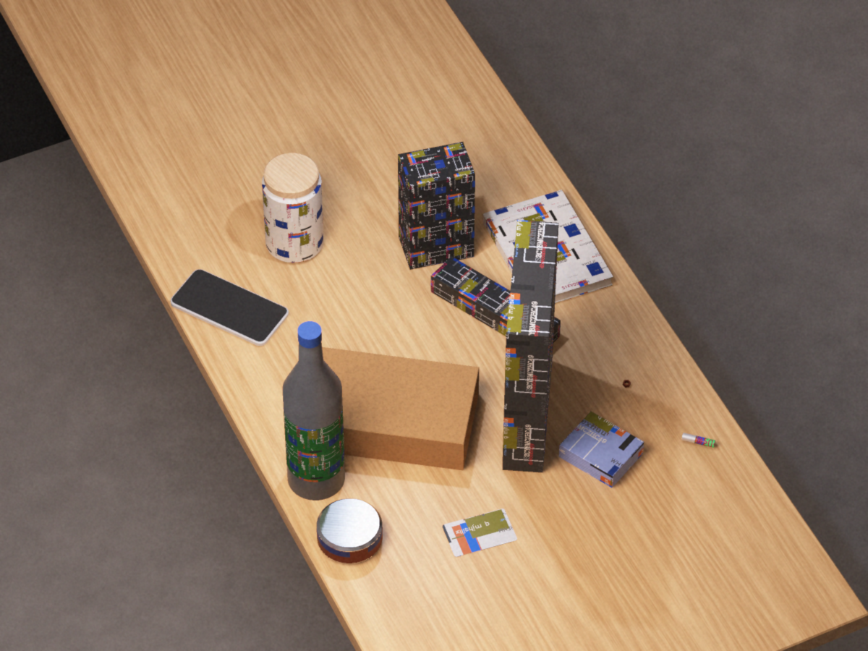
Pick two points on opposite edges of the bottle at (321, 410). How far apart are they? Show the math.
Real size ≈ 7.4 cm
Edge pixels: (284, 412), (342, 409)
Apparent size = √((342 − 284)² + (412 − 409)²) = 58 px
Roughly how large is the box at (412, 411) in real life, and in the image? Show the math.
Real size ≈ 17.4 cm
Edge pixels: (342, 402), (473, 419)
Apparent size = √((473 − 342)² + (419 − 402)²) = 132 px
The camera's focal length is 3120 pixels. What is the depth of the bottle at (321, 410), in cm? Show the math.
Depth = focal length × real size / apparent size = 3120 × 7.4 / 58 = 398.1 cm
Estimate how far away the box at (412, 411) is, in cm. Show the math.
Depth = focal length × real size / apparent size = 3120 × 17.4 / 132 = 411.3 cm
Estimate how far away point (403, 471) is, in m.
4.116
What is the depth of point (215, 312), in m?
4.282
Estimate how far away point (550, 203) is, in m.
4.400
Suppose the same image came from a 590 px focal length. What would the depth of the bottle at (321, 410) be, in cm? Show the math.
Depth = focal length × real size / apparent size = 590 × 7.4 / 58 = 75.3 cm
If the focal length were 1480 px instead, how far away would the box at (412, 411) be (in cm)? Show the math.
Depth = focal length × real size / apparent size = 1480 × 17.4 / 132 = 195.1 cm
